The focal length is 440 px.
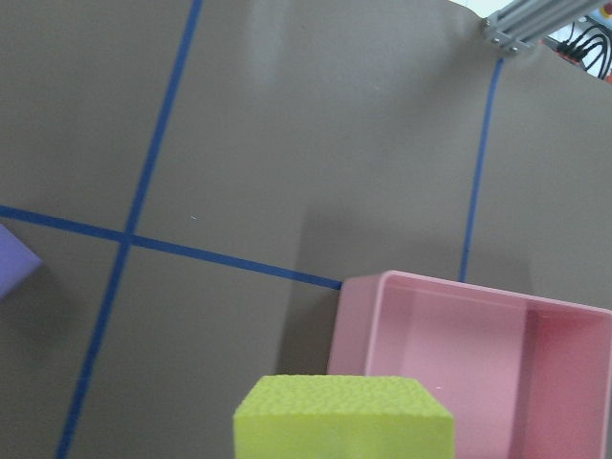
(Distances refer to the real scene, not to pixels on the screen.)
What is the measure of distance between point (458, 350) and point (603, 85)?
1.612ft

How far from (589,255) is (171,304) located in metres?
0.610

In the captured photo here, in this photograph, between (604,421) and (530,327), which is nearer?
(604,421)

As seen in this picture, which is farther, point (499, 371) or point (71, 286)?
point (499, 371)

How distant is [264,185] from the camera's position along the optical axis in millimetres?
486

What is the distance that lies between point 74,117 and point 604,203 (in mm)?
739

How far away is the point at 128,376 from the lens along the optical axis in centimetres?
42.7

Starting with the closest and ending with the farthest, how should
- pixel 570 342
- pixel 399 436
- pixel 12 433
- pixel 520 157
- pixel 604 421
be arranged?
pixel 399 436
pixel 12 433
pixel 604 421
pixel 570 342
pixel 520 157

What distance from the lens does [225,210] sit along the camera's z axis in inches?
18.44

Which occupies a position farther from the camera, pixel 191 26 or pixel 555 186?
pixel 555 186

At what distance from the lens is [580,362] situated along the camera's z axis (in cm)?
51.6

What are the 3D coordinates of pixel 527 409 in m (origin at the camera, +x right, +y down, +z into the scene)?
(0.277, 0.223, 0.553)

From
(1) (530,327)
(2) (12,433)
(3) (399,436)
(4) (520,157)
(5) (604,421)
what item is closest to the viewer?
(3) (399,436)

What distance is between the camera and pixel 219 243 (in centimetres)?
46.4

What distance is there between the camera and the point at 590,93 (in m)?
0.686

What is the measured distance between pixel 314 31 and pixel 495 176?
1.020ft

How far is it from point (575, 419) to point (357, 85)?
464 millimetres

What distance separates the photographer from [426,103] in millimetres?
571

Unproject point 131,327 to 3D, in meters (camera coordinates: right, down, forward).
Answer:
(-0.169, 0.093, 0.430)

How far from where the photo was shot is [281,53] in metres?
0.500

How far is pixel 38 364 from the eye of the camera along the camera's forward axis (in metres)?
0.400

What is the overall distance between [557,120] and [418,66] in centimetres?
25.1

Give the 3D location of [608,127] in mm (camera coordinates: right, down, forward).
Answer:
(479, -164, 699)
